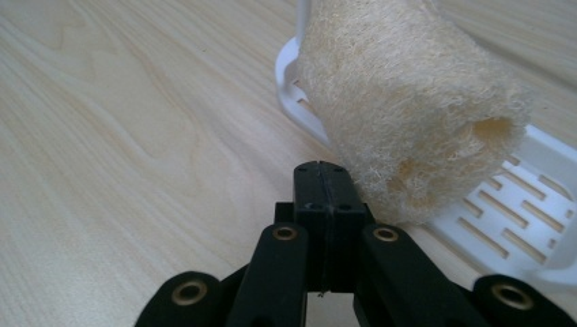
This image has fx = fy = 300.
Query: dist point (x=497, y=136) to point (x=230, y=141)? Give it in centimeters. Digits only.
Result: 11
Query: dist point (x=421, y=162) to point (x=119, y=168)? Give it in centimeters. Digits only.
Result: 14
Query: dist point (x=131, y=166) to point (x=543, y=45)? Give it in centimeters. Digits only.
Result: 24
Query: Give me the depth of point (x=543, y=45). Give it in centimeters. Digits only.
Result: 18
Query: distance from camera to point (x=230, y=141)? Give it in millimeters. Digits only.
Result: 151
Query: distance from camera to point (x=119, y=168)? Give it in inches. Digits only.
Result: 6
